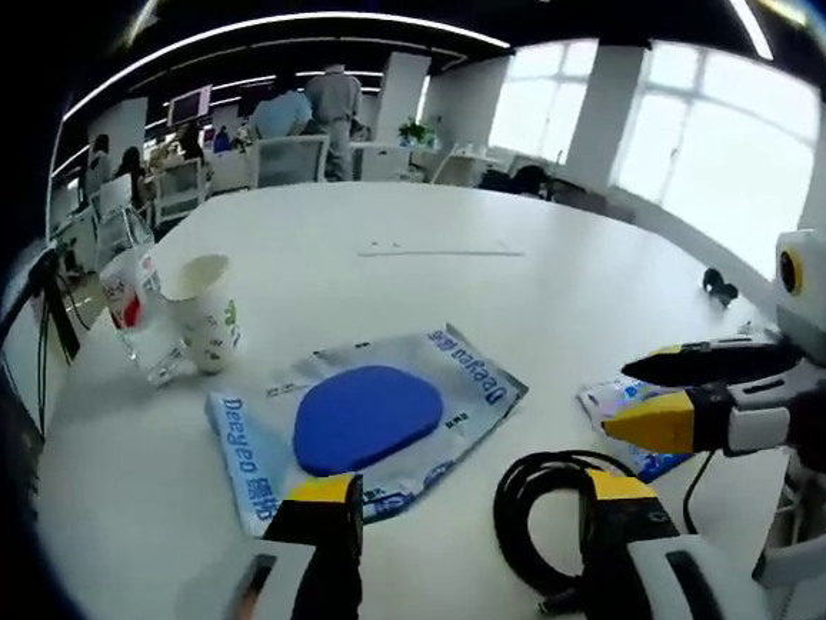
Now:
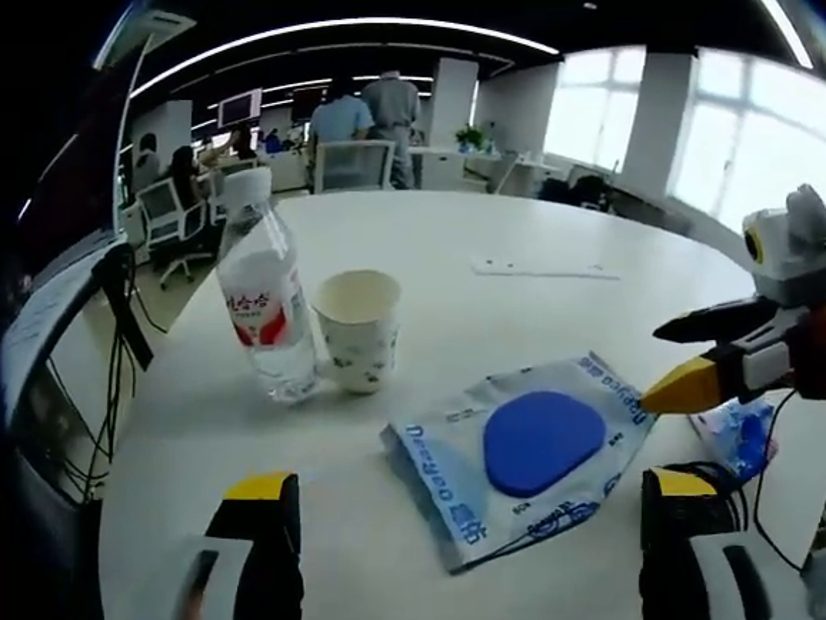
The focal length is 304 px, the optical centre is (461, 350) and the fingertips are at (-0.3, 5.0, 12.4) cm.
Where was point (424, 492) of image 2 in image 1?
[225, 463]
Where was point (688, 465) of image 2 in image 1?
[560, 454]
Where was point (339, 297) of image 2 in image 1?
[192, 280]
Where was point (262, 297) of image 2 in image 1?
[120, 284]
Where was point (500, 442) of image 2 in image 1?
[314, 417]
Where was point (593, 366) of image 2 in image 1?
[447, 339]
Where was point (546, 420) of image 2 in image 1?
[371, 397]
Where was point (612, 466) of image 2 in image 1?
[444, 452]
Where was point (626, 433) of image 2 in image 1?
[473, 414]
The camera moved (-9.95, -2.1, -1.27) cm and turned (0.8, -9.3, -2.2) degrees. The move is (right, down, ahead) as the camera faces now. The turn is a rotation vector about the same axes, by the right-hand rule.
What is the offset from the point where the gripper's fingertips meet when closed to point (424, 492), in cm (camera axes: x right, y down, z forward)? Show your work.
Match in image 1: (225, 463)
Lens distortion: too large to triangulate
Depth ≈ 18.3 cm
Right of the camera ≈ -2.4 cm
Down from the camera ≈ 9.3 cm
Offset = (right, down, depth) - fingertips = (-2.4, 9.3, 18.3) - (-0.3, 5.0, 12.4) = (-2.1, 4.3, 5.9) cm
Would closing now pinch that exact spot? no
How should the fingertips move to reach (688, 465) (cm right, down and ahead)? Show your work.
Match in image 1: (560, 454)
Lens distortion: too large to triangulate
Depth ≈ 20.3 cm
Right of the camera ≈ 20.4 cm
Down from the camera ≈ 10.3 cm
Offset = (right, down, depth) - fingertips = (20.4, 10.3, 20.3) - (-0.3, 5.0, 12.4) = (20.7, 5.3, 7.9) cm
Would closing now pinch that exact spot? no
